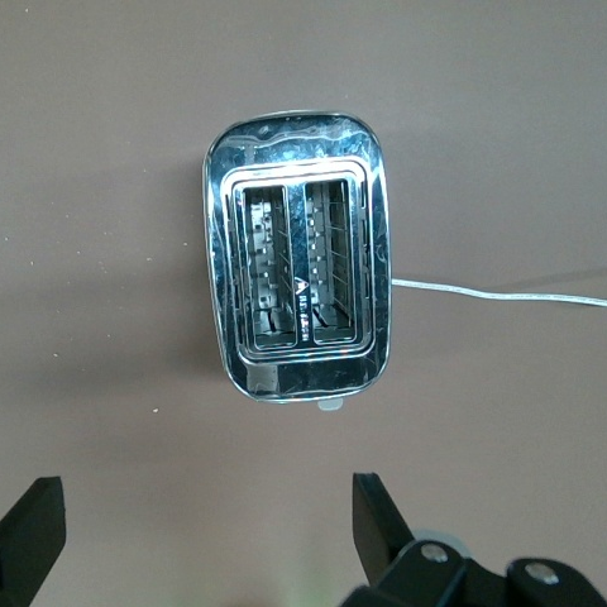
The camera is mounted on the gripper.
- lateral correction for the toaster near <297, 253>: Right.
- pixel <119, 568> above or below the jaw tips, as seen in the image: Below.
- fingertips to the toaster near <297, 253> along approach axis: 261 mm.
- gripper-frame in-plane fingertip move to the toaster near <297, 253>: Right: 61 mm, up: 74 mm.
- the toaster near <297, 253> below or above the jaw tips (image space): Above.
